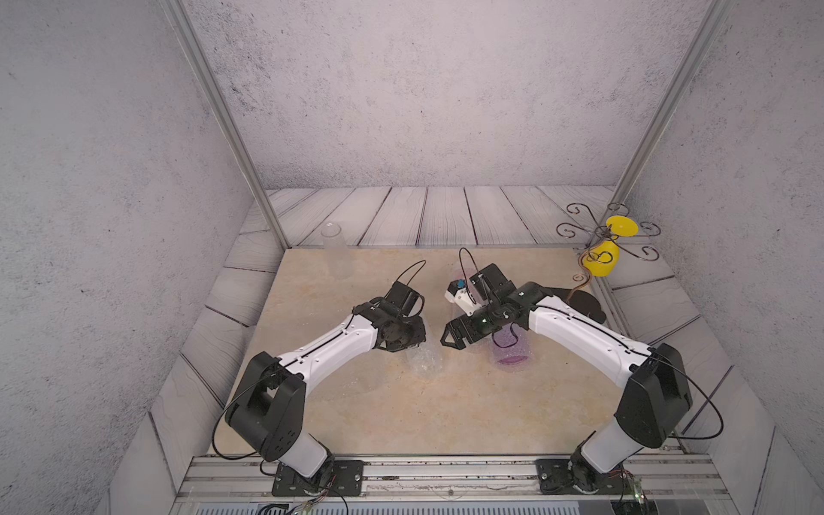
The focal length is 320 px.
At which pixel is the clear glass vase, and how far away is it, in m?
(334, 244), 1.024 m
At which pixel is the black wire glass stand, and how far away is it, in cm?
(603, 241), 83.3 cm
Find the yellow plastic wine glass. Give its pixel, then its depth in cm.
(600, 261), 74.7 cm
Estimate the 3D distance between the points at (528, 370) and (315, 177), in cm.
87.7
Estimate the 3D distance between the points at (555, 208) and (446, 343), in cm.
68.0
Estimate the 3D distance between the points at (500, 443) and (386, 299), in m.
0.467
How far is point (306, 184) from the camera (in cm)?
107.1
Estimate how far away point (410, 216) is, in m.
1.167
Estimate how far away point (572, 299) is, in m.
1.025
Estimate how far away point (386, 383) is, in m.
0.894
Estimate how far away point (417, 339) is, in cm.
76.7
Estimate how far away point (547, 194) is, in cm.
110.4
